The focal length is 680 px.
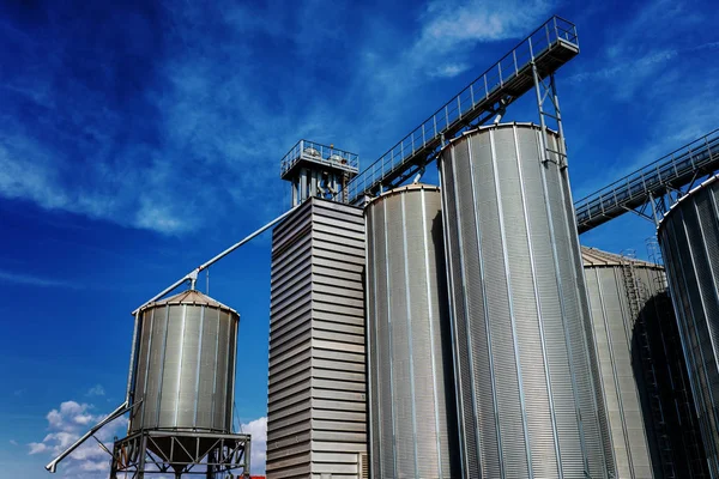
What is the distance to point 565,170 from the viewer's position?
28.9 metres

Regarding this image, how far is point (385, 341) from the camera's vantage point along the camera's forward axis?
3161 cm

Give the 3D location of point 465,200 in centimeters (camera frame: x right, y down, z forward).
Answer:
(439, -161, 2823)

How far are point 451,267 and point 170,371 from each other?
661 inches

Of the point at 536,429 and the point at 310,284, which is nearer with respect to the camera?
the point at 536,429

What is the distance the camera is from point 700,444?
101 feet

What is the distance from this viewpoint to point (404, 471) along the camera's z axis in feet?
93.7

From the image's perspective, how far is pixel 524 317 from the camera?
25.0 metres

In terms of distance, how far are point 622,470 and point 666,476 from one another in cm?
191

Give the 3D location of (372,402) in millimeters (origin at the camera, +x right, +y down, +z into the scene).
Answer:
(584, 7594, 31672)

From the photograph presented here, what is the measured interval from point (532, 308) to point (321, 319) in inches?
471

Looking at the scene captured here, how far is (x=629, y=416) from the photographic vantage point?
3173 centimetres

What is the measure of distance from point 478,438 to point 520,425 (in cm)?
189

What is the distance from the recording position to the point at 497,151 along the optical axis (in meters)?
28.0

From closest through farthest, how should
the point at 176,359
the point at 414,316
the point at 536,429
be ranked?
1. the point at 536,429
2. the point at 414,316
3. the point at 176,359

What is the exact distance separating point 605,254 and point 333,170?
17327 millimetres

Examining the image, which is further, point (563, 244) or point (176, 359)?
point (176, 359)

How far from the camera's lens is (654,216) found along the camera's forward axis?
3788cm

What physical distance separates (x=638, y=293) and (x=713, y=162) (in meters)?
7.71

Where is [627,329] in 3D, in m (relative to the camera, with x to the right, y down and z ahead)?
(13.20, 4.46, 33.62)

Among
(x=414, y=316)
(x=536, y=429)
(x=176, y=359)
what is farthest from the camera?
(x=176, y=359)

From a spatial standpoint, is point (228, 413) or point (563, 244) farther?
point (228, 413)

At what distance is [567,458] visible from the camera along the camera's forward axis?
75.3 ft
